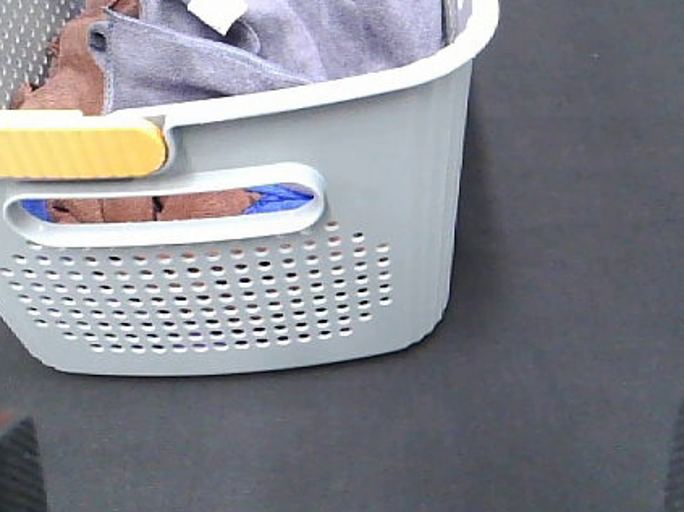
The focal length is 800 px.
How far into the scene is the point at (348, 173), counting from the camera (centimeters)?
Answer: About 29.7 centimeters from the camera.
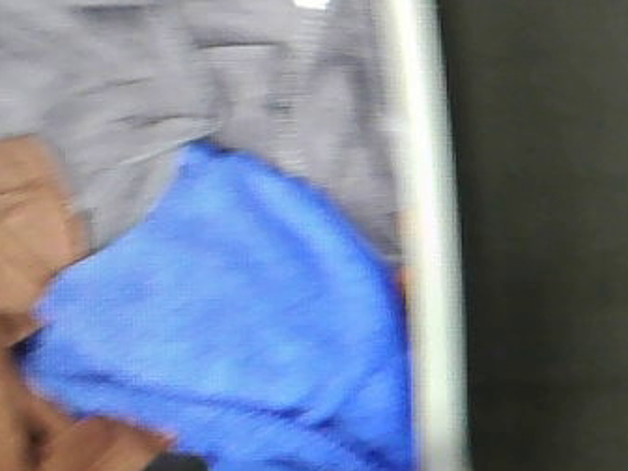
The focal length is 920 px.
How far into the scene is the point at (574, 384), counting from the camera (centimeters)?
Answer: About 40.7 centimeters from the camera.
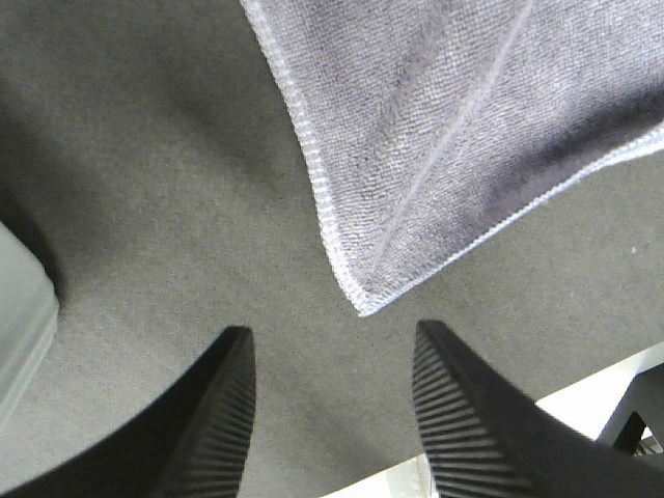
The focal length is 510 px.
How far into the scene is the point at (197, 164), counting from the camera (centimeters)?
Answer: About 18.0 centimeters from the camera.
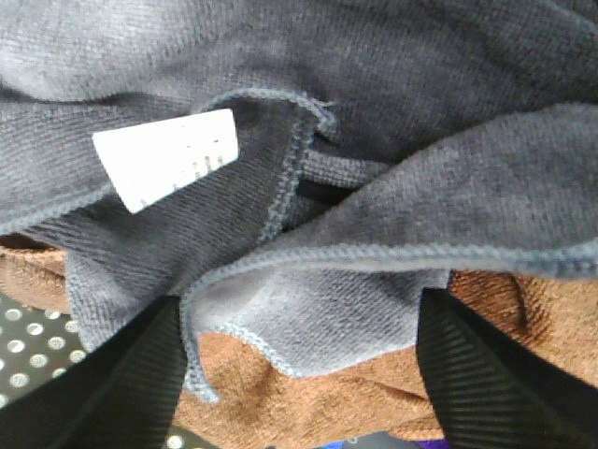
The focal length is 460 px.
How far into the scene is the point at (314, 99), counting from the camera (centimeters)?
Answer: About 11.4 centimeters from the camera.
